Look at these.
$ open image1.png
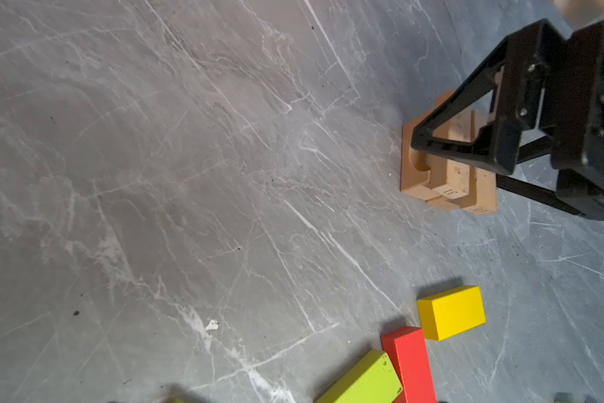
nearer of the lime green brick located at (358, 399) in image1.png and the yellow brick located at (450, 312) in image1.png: the lime green brick
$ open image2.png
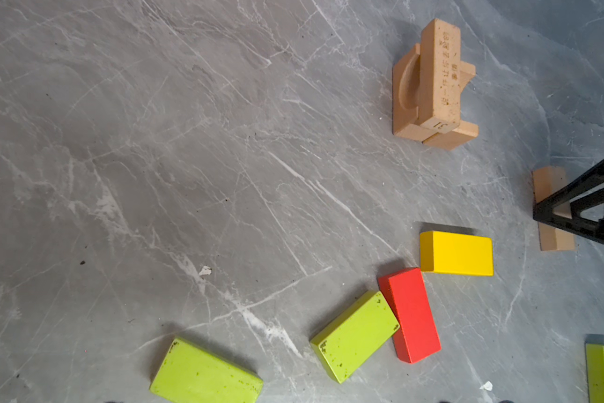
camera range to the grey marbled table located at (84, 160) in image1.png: 6.8 in
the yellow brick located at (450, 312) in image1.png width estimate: 1.3 in
